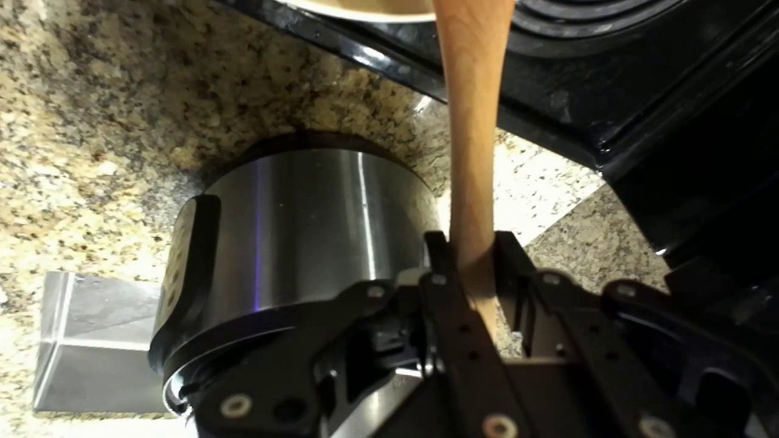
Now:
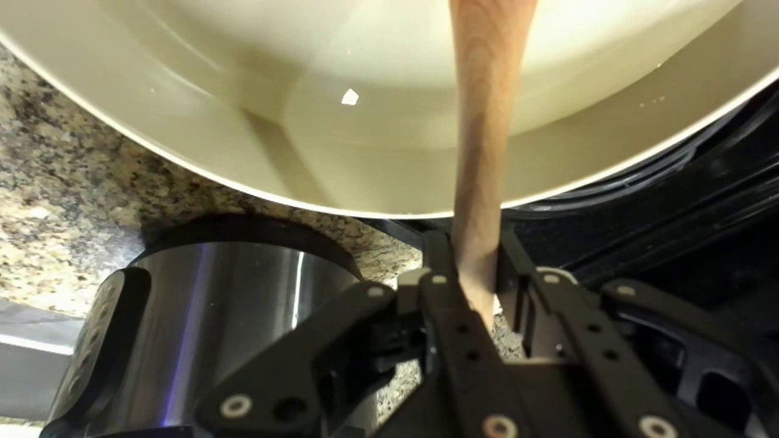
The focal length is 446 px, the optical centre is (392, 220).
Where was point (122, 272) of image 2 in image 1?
[193, 199]
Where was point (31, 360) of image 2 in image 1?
[131, 361]
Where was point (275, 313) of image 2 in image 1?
[344, 207]
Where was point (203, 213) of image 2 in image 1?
[256, 140]
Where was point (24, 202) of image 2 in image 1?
[93, 158]
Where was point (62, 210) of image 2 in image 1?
[127, 161]
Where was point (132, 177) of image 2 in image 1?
[184, 109]
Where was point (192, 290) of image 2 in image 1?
[259, 198]
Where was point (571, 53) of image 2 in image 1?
out of view
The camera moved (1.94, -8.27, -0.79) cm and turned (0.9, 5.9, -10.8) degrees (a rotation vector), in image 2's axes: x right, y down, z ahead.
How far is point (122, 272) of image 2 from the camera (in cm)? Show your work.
Same point in image 1: (193, 199)
Lens distortion: small
With the camera's turn undone = (193, 199) rotated by (-0.9, -5.9, 10.8) degrees = (143, 162)
Shift in y = 162 - 272 = -110 px
Pixels from centre = 162 - 220 = -58 px
Depth = (focal length * move down - pixels from centre * move ahead) / shift = (446 * (-8.27) - (-58) * (-0.79)) / (-110) = (-3688.42 - 45.82) / (-110) = -3734.24 / (-110) = 33.9 cm
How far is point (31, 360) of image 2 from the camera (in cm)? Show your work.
Same point in image 1: (131, 361)
Lens distortion: small
With the camera's turn undone = (131, 361) rotated by (-0.9, -5.9, 10.8) degrees = (39, 319)
Shift in y = 319 - 360 = -41 px
Pixels from centre = 319 - 220 = 99 px
Depth = (focal length * move down - pixels from centre * move ahead) / shift = (446 * (-8.27) - 99 * (-0.79)) / (-41) = (-3688.42 - (-78.21)) / (-41) = -3610.21 / (-41) = 88.1 cm
